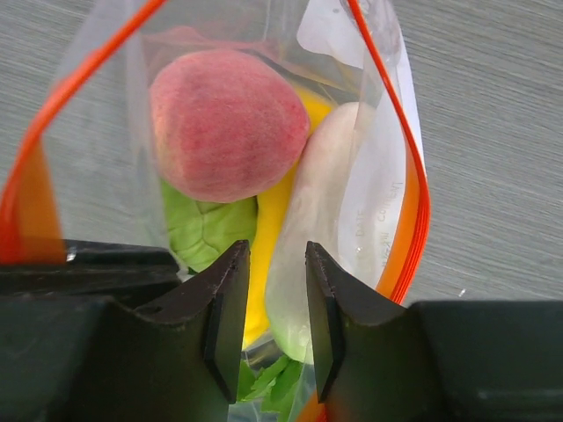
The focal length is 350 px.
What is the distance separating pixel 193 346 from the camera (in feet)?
0.203

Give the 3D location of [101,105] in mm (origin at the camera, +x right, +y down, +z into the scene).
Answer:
(-148, -85, 279)

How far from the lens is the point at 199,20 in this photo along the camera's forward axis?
266 mm

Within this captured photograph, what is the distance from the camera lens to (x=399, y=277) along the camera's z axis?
13.0cm

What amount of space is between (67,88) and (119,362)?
30.5 cm

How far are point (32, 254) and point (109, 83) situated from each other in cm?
24.3

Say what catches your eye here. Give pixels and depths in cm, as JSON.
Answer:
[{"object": "yellow banana", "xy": [268, 229], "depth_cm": 19.5}, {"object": "pink-red fruit", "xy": [229, 123], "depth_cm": 14.3}]

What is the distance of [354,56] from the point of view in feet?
0.893

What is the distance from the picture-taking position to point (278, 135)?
0.151 metres

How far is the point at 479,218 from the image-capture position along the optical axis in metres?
0.299

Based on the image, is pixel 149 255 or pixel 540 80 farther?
pixel 540 80

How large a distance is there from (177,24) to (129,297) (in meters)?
0.249

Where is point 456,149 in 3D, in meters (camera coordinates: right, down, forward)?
(0.145, -0.051, 0.287)

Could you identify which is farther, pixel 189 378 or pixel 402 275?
pixel 402 275

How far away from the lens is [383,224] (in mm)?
160

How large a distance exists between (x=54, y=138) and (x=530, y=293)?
44.0cm

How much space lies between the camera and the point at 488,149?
0.286 m

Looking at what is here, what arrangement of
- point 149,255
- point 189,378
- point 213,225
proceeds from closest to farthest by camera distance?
point 189,378
point 149,255
point 213,225
